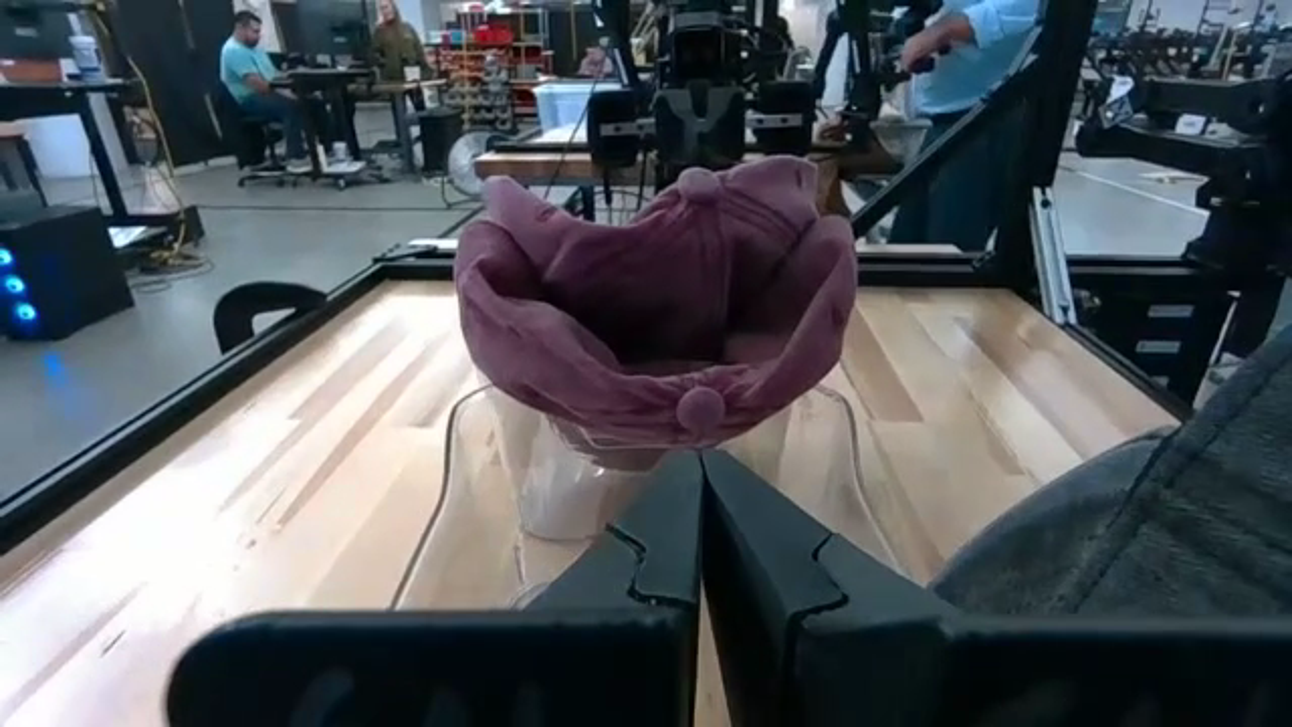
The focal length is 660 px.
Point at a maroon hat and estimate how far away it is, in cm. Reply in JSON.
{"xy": [653, 326], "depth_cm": 28.2}
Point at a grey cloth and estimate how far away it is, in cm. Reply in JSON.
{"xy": [1151, 536], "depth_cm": 9.3}
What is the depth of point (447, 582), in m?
0.337
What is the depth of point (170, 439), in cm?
47.0
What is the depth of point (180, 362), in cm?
266.5
